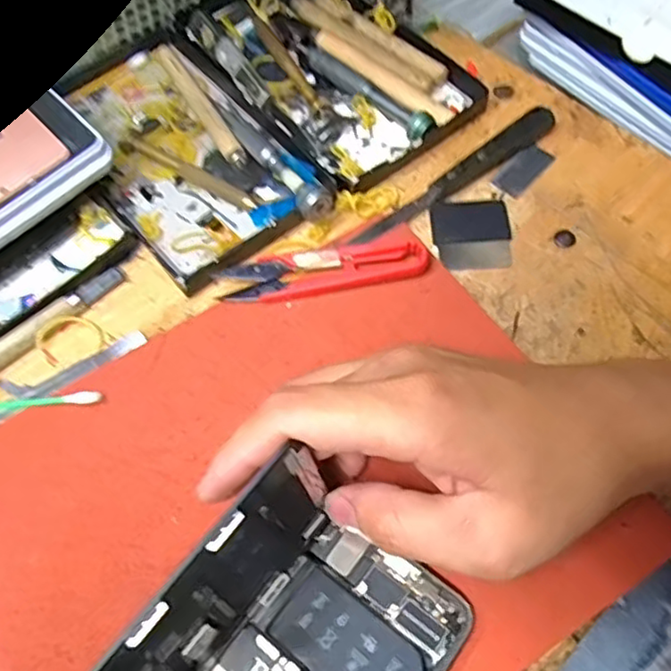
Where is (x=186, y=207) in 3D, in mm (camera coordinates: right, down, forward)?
(-80, -68, 351)

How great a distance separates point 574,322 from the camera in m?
0.310

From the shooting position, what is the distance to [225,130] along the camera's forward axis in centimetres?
35.8

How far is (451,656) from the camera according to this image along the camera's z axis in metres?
0.238

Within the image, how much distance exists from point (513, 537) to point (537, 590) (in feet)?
0.187

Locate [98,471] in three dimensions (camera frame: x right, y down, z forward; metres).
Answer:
(-0.102, 0.058, 0.282)

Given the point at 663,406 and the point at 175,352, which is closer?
the point at 663,406

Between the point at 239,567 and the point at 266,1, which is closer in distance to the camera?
the point at 239,567

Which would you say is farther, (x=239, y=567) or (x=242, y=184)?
(x=242, y=184)

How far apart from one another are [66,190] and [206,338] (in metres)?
0.101

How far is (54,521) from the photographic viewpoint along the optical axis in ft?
0.894

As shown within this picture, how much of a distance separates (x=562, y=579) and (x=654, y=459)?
0.061 m

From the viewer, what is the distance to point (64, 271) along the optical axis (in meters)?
0.335

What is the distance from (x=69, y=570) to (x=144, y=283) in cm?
14.1

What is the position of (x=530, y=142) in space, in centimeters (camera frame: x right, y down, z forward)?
(10.7, -10.6, 36.1)

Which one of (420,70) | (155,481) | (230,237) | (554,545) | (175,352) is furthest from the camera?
(420,70)

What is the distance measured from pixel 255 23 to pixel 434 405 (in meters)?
0.303

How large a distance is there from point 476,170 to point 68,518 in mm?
259

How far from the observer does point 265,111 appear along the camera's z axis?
36.8 centimetres

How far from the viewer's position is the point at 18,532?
0.890 ft

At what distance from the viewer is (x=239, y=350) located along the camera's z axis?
30.6 centimetres

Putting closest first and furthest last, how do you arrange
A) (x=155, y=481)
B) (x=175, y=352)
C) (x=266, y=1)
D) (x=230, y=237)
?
(x=155, y=481)
(x=175, y=352)
(x=230, y=237)
(x=266, y=1)

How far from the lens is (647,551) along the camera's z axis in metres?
0.251
